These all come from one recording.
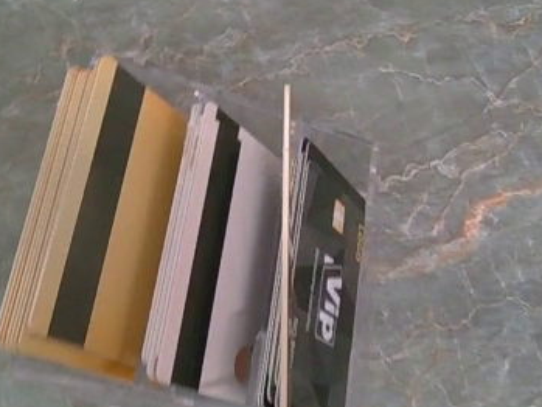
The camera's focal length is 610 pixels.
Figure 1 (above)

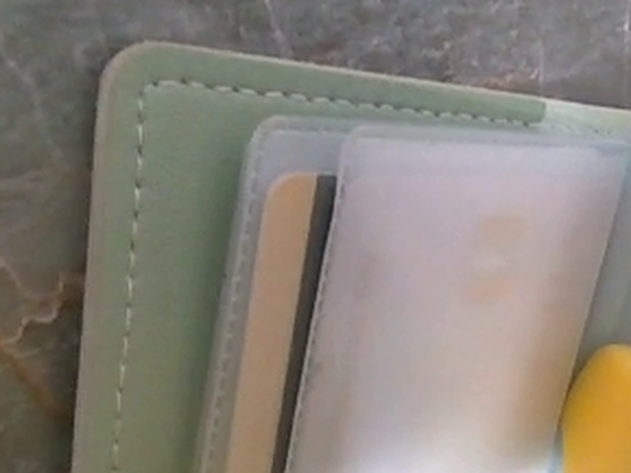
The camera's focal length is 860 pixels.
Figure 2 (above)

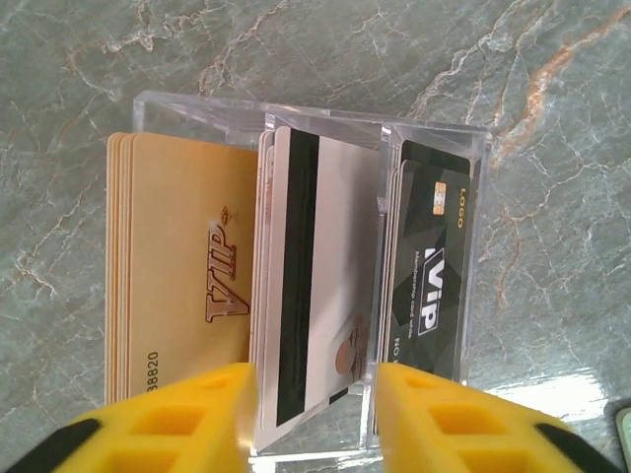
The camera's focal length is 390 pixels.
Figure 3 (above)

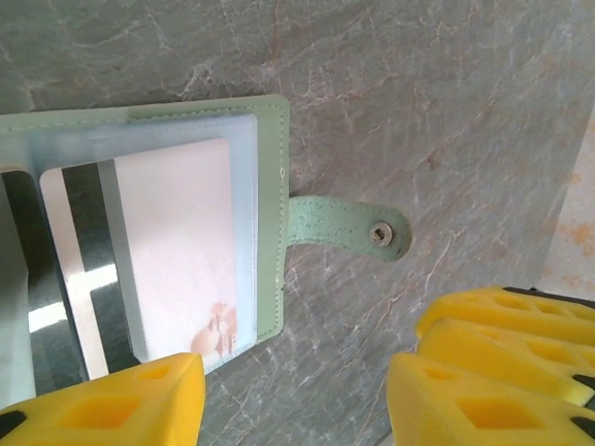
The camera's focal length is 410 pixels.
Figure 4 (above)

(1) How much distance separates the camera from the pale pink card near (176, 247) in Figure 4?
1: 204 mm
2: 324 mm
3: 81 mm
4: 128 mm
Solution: 4
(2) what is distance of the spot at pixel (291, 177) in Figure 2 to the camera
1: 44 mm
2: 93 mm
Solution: 2
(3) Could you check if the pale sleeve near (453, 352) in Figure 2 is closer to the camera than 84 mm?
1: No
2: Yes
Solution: 1
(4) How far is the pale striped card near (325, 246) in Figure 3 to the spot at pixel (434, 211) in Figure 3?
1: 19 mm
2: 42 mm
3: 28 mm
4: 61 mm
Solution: 2
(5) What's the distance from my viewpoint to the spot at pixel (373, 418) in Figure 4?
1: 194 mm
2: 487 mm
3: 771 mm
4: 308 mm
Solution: 4
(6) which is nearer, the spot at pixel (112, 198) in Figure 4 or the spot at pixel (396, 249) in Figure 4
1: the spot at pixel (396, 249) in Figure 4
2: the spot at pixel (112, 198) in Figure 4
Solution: 2
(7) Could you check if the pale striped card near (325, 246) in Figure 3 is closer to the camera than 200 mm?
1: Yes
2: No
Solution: 1
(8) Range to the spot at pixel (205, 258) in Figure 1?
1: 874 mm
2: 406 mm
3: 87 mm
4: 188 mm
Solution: 4
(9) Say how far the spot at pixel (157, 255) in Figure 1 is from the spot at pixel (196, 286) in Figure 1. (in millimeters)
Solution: 20 mm.
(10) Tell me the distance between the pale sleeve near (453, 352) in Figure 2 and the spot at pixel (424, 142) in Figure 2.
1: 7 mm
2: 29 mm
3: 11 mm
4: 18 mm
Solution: 2
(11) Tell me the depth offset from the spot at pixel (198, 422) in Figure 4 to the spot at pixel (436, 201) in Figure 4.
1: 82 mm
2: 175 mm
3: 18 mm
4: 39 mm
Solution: 2
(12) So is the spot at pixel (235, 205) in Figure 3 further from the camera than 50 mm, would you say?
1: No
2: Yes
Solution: 2
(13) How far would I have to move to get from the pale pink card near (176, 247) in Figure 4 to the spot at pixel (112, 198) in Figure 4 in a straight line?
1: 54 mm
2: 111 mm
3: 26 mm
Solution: 3
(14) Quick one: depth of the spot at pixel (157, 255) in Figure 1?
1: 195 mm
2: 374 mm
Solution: 1
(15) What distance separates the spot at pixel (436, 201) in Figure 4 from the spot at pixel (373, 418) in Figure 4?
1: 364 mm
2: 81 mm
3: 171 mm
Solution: 3
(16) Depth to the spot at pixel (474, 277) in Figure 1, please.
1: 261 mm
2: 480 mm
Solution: 1
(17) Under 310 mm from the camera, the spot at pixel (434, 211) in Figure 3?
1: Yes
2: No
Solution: 1
